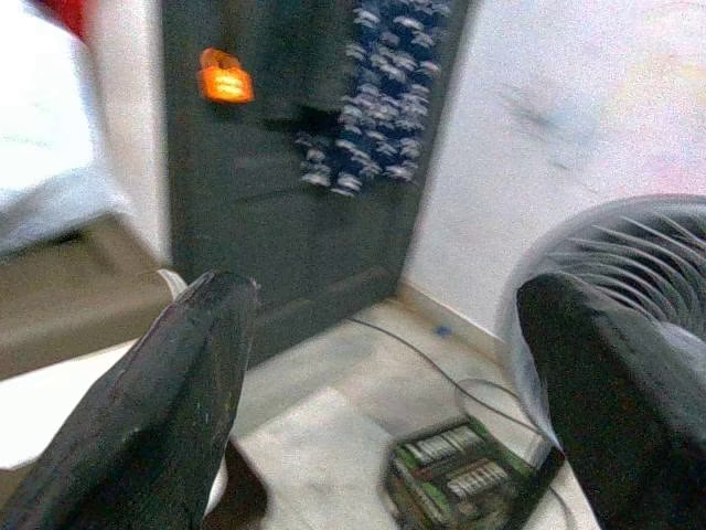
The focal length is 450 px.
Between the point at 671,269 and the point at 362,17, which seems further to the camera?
the point at 362,17

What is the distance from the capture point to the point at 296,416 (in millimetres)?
1058

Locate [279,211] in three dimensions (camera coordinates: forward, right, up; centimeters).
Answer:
(100.4, -16.2, 11.6)

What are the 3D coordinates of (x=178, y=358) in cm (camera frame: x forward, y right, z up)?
(6.6, -2.5, -1.4)

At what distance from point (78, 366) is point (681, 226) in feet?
1.472

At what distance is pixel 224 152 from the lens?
85.7 cm

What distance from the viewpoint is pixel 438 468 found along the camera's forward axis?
84.2 centimetres

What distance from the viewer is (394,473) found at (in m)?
0.871

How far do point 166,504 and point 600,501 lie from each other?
6.7 cm

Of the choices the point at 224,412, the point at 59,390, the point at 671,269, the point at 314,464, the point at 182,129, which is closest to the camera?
the point at 224,412

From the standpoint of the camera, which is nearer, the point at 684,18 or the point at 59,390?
the point at 59,390

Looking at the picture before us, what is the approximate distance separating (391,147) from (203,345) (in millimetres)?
1038

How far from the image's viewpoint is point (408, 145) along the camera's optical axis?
1.094 meters

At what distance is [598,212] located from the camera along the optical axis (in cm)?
38.0

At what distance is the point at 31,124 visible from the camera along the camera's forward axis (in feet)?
1.108

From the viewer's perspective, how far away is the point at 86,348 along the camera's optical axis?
0.952ft

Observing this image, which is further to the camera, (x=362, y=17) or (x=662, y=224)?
(x=362, y=17)

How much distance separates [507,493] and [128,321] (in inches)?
30.43

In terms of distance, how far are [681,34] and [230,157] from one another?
0.904m

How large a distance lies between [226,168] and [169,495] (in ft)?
2.843

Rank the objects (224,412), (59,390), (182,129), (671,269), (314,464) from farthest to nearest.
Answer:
(314,464)
(182,129)
(671,269)
(59,390)
(224,412)

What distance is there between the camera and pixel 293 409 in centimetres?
107.5

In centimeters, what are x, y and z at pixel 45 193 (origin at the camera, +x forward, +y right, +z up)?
(34.3, -23.3, 5.4)
